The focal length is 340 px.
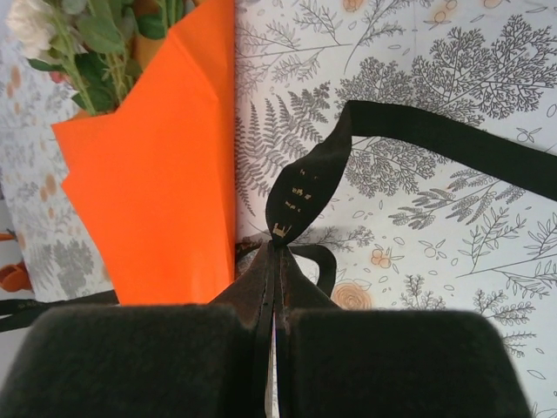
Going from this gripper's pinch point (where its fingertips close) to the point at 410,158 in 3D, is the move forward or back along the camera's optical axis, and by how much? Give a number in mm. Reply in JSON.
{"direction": "forward", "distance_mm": 106}

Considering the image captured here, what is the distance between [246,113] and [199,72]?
57mm

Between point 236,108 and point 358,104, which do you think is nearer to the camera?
point 358,104

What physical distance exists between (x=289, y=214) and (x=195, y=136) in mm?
204

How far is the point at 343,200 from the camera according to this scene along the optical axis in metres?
0.291

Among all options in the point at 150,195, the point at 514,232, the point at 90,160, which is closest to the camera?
the point at 514,232

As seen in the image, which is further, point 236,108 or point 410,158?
point 236,108

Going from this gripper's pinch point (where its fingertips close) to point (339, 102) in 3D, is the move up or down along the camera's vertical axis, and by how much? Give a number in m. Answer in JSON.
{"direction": "up", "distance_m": 0.105}

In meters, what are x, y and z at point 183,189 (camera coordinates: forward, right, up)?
(0.337, -0.096, 0.018)

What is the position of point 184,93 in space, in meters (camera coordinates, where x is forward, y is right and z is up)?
(0.313, -0.088, 0.105)

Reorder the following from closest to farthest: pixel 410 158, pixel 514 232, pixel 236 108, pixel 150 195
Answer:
pixel 514 232
pixel 410 158
pixel 236 108
pixel 150 195

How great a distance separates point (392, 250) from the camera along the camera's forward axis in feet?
0.901

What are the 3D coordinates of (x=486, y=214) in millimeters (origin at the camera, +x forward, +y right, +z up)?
(233, 142, -5)

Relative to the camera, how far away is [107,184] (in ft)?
1.334

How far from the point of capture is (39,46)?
357mm

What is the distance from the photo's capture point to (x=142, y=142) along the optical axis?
0.358m

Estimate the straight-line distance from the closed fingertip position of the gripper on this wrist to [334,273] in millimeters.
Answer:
170

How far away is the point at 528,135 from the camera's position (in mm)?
214

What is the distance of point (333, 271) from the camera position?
30.7cm

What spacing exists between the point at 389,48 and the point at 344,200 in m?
0.122

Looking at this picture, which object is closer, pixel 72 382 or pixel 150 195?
pixel 72 382

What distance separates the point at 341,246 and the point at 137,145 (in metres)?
0.236

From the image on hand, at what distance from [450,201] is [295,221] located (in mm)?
152

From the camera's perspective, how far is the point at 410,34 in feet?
0.794

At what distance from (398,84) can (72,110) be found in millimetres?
483

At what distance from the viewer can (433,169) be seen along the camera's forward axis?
24.8 centimetres

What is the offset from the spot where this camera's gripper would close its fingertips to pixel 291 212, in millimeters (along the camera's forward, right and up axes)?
(-2, 7, 17)
